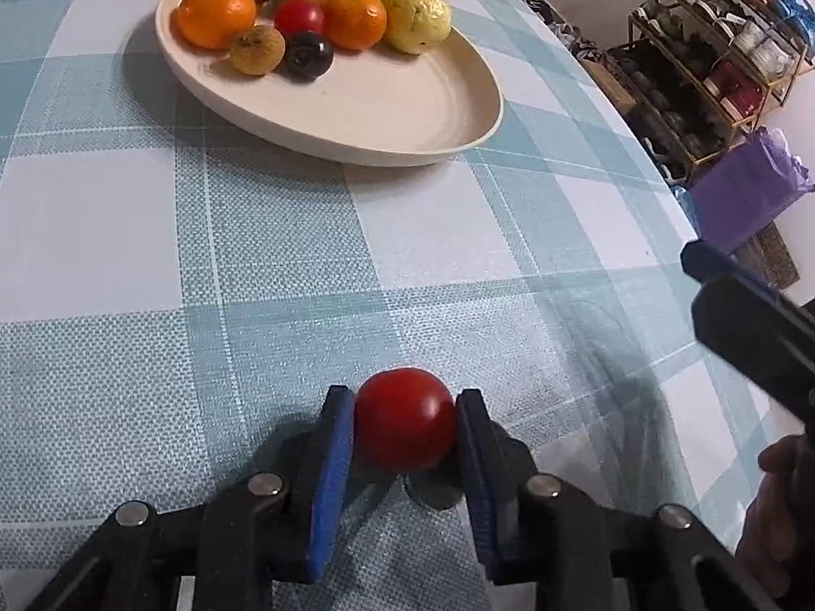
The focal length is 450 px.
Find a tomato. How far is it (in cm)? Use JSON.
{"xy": [406, 414], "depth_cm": 12.0}
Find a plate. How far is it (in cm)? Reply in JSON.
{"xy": [382, 104], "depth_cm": 24.7}
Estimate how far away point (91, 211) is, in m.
0.143
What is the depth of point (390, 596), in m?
0.125
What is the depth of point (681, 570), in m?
0.051
